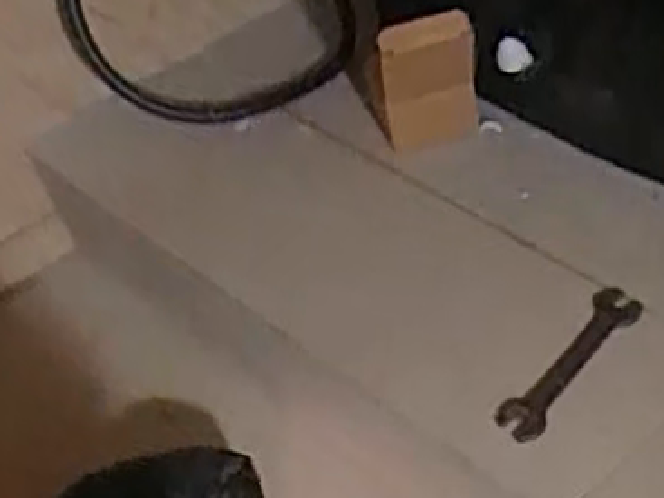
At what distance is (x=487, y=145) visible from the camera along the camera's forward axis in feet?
3.157

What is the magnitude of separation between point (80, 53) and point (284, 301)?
0.302 meters

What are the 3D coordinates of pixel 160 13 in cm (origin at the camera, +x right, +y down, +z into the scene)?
(-14.8, -20.8, 114.9)

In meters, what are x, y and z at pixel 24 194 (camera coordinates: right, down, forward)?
(-0.241, -0.041, 1.041)

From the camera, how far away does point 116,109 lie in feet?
3.445

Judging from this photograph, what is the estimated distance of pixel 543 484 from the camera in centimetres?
68.8

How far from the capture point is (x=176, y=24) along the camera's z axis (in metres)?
1.157

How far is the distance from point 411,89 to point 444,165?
0.065m

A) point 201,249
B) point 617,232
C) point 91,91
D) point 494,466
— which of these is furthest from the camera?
point 91,91

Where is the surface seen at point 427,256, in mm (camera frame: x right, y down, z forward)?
(70, 5, 883)

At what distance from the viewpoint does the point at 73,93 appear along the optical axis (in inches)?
41.43

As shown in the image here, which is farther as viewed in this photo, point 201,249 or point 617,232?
point 201,249

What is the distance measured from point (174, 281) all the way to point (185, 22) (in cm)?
31.3

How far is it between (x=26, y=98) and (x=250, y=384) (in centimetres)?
31.2

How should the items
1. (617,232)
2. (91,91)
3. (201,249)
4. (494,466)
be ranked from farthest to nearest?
(91,91)
(201,249)
(617,232)
(494,466)

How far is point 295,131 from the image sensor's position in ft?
3.336

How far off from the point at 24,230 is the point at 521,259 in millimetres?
432

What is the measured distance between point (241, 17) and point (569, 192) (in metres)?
0.406

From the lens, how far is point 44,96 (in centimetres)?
105.0

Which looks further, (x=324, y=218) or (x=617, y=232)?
(x=324, y=218)

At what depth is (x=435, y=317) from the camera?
0.825 meters

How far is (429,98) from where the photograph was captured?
950 millimetres

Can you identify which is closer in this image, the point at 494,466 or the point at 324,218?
the point at 494,466
